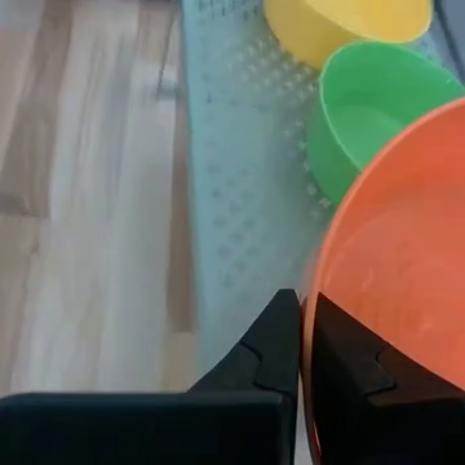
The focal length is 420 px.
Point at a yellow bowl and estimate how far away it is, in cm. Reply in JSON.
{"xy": [314, 25], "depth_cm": 25.5}
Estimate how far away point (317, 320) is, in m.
0.087
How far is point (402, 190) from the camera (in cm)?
12.9
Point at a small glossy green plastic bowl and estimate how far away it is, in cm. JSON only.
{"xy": [382, 84], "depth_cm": 26.3}
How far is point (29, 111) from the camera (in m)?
0.353
